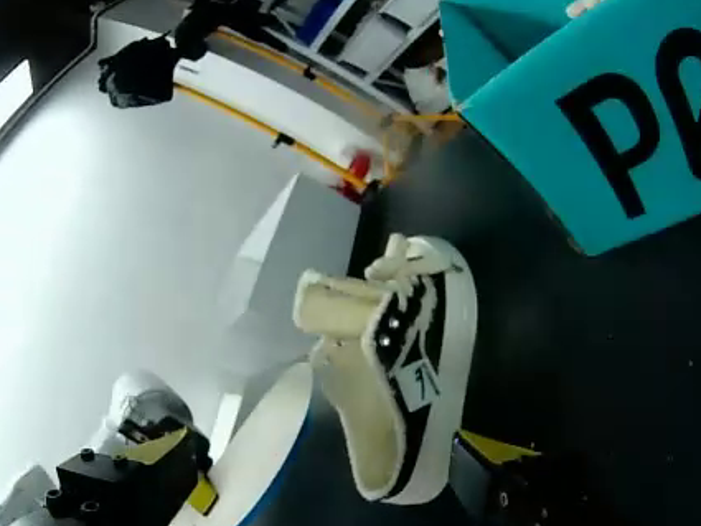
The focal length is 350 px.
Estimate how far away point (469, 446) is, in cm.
9.3
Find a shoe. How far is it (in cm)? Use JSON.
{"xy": [391, 356], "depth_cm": 24.8}
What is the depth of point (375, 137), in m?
2.20
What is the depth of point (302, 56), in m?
1.85
